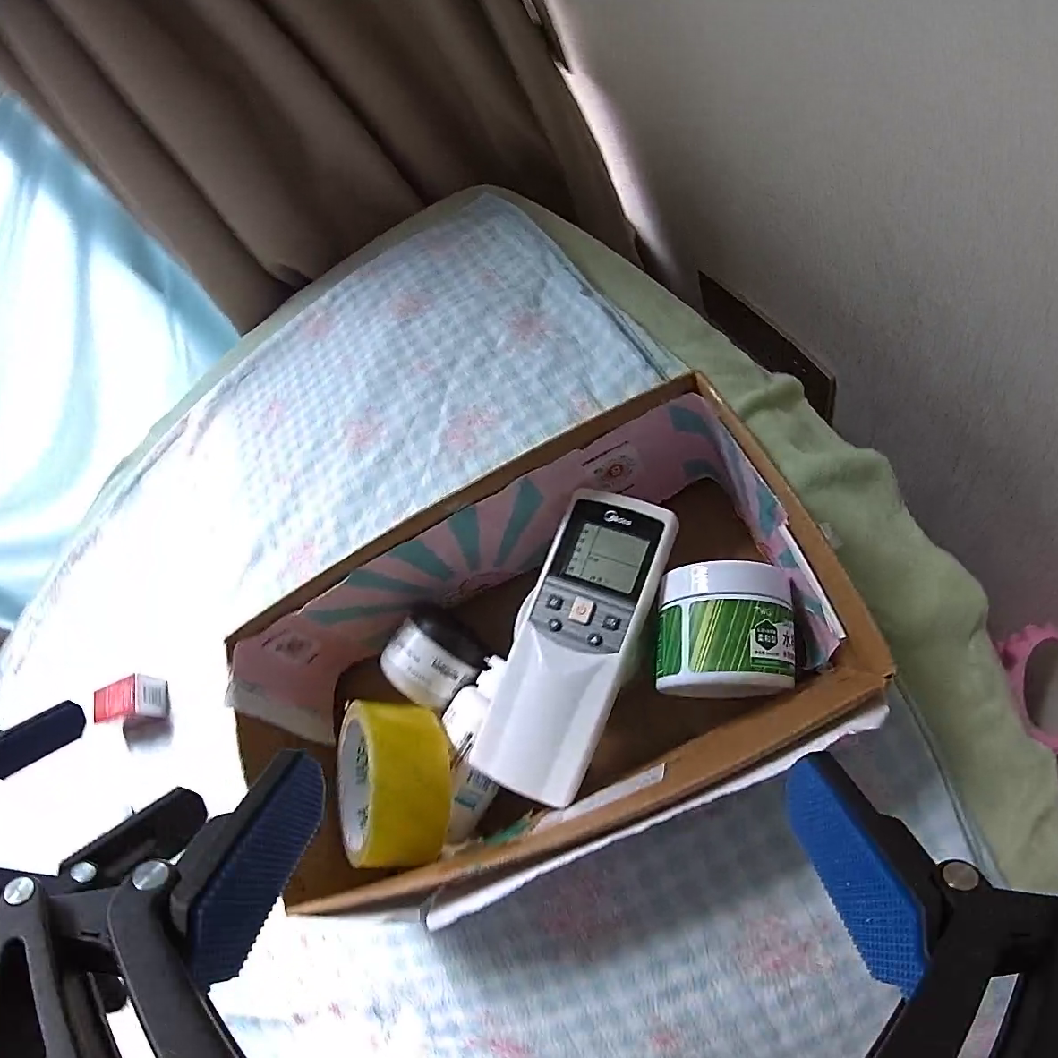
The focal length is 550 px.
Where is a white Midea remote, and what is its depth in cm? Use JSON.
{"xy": [573, 653], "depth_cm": 26.3}
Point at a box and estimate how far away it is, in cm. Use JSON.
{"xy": [677, 447], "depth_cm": 28.6}
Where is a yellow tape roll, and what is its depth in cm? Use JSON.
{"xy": [394, 750], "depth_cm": 26.3}
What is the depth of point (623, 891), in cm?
27.5
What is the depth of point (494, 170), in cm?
58.8
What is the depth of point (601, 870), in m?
0.28
